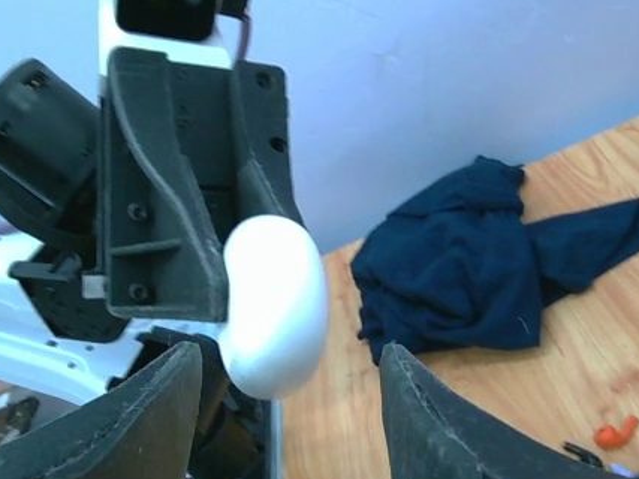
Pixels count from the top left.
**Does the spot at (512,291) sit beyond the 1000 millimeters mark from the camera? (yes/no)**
No.

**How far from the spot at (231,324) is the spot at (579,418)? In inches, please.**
Roughly 13.6 inches in a straight line.

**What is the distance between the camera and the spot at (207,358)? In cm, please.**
About 44.0 centimeters from the camera.

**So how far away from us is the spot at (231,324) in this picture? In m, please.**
0.150 meters or so.

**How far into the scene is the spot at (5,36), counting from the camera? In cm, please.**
Looks like 59.3 centimeters.

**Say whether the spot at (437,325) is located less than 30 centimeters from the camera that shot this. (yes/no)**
No.

